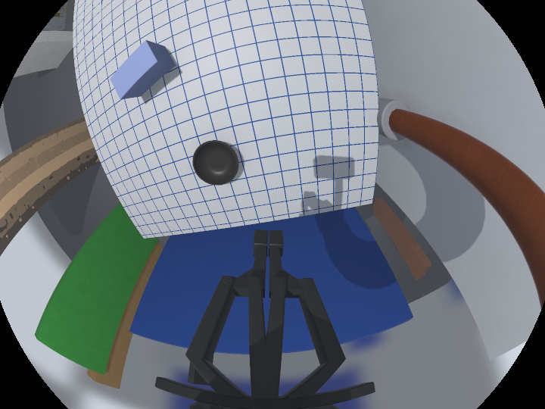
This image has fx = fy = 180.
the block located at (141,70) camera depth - 18cm
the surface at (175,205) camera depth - 41cm
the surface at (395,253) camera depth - 177cm
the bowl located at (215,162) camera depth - 35cm
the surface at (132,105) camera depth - 26cm
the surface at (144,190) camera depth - 38cm
